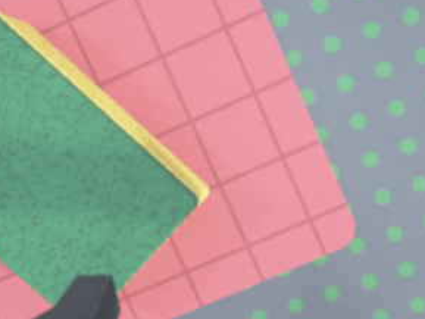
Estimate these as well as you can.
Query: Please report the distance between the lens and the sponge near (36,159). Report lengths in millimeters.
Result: Around 183 mm
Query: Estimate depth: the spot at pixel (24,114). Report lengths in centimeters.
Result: Around 18.2 cm
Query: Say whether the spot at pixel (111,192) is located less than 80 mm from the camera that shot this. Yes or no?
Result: No
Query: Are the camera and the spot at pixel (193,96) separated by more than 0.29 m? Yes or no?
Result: No
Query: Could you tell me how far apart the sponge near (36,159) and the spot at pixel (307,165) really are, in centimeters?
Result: Around 10.6 cm
